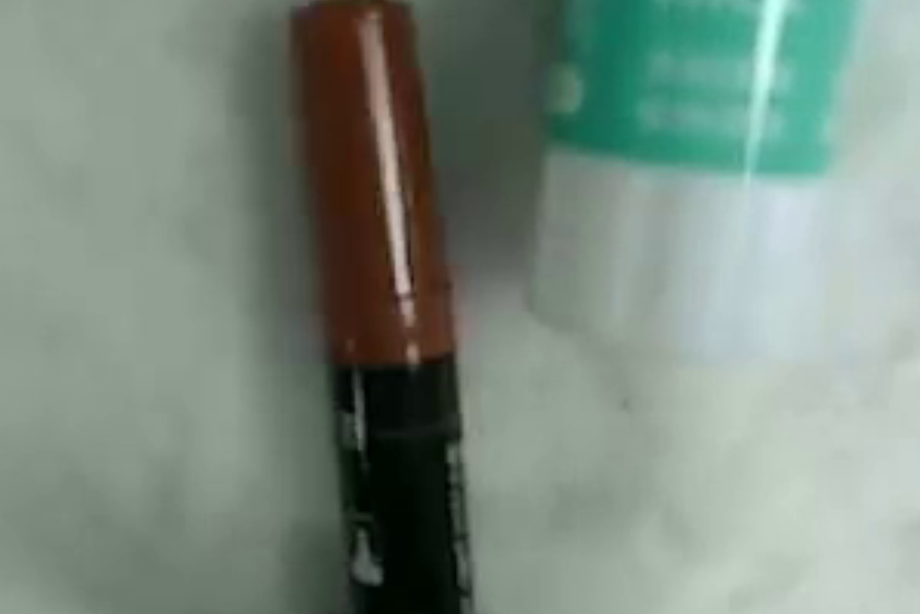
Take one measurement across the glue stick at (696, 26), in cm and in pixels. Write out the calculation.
Actual size ~ 2.1 cm
Edges: (567, 10), (848, 46)
Size in pixels = sqrt((848 - 567)**2 + (46 - 10)**2) = 283 px
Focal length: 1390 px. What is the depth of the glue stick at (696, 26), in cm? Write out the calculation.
Distance from the camera = focal length * actual size / size in pixels = 1390 * 2.1 / 283 = 10.3 cm
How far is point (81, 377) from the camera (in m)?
0.129
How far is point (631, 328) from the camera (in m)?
0.108
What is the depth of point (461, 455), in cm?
12.8
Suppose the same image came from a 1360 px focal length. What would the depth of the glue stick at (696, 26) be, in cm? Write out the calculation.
Distance from the camera = focal length * actual size / size in pixels = 1360 * 2.1 / 283 = 10.1 cm
